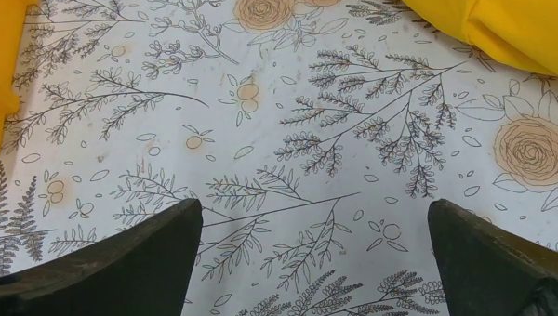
Operator: Say whether the spot at pixel (449, 156) sits closer to the lens than the spot at pixel (193, 47) does.
Robot: yes
Operator: Say whether the spot at pixel (93, 45) sits closer to the lens than the spot at pixel (447, 194) does.
Robot: no
Operator: Say whether the spot at pixel (334, 102) sits closer to the lens than the spot at pixel (395, 233) does.
Robot: no
Operator: Checking: how far is the spot at pixel (212, 44) from my camera right now, in m? Just the number.
Robot: 0.255
